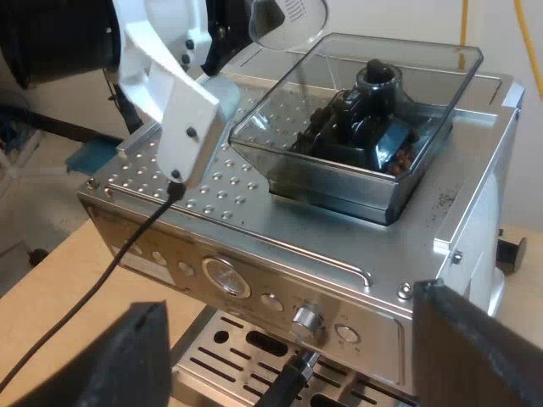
If the robot must leave behind whichever item appears nearer the bottom of the photo, which of the bean hopper at pixel <351, 186> or the knob at pixel <306, 321> does it take? Answer: the bean hopper
After rotating the image 180 degrees, would the bean hopper at pixel <351, 186> be shown lower than the knob at pixel <306, 321>? Answer: yes
